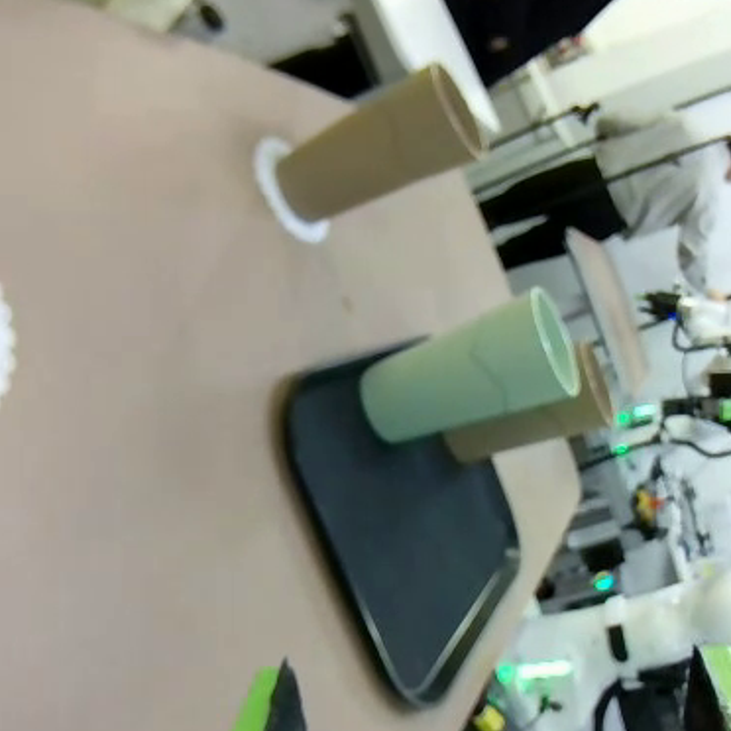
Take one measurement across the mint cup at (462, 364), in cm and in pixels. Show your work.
Real size ≈ 7.0 cm
Endpoints: (448, 333), (487, 417)
Size in the image = √((487 − 448)² + (417 − 333)²) = 93 px
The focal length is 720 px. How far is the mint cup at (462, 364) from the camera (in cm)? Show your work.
Distance = focal length × real size ÷ size in the image = 720 × 7.0 ÷ 93 = 54.2 cm
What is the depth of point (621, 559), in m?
2.44
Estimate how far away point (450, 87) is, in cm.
53.9
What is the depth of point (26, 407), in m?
0.29
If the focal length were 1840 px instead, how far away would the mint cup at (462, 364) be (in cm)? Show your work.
Distance = focal length × real size ÷ size in the image = 1840 × 7.0 ÷ 93 = 138.5 cm
